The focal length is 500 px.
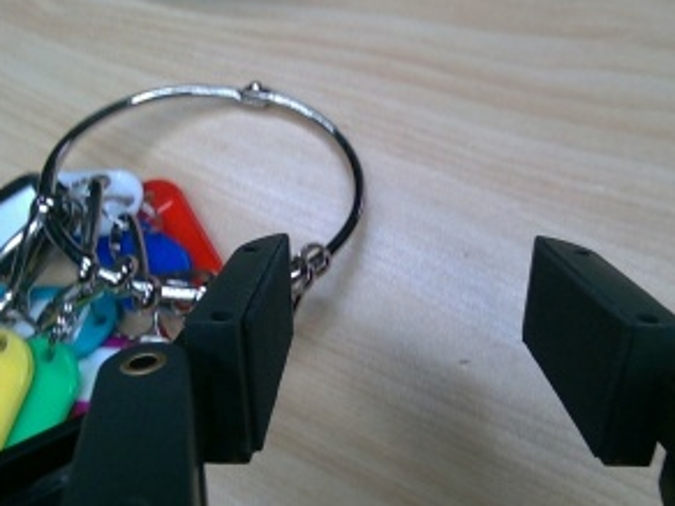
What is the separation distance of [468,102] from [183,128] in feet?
0.320

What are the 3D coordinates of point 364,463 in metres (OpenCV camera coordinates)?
(0.007, 0.052, 0.123)

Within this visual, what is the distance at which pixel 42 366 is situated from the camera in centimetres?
12.5

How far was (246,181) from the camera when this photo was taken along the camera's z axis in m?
0.163

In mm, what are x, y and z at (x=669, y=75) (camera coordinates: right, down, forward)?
(119, -64, 173)

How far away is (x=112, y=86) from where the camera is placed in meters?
0.185

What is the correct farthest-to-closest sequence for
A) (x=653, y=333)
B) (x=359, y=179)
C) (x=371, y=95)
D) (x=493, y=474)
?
(x=371, y=95)
(x=359, y=179)
(x=493, y=474)
(x=653, y=333)

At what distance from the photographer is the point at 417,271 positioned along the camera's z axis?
14.5cm

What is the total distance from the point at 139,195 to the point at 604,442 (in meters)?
0.133

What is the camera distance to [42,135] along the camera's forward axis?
6.94 inches

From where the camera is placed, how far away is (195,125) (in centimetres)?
17.4

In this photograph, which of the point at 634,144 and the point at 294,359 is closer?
the point at 294,359

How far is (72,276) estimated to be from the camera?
0.490ft

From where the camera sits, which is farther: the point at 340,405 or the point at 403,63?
the point at 403,63

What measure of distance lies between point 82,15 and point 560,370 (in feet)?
0.700

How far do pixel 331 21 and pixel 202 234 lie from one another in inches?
3.99

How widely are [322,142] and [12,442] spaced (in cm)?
11.7

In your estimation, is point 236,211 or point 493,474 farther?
point 236,211

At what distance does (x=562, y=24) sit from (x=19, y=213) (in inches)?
7.71

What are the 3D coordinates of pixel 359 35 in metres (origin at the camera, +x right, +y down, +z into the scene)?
(0.009, -0.082, 0.189)

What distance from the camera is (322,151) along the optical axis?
0.166 meters

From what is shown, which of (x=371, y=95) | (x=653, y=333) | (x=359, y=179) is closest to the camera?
(x=653, y=333)

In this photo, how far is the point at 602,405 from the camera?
74mm
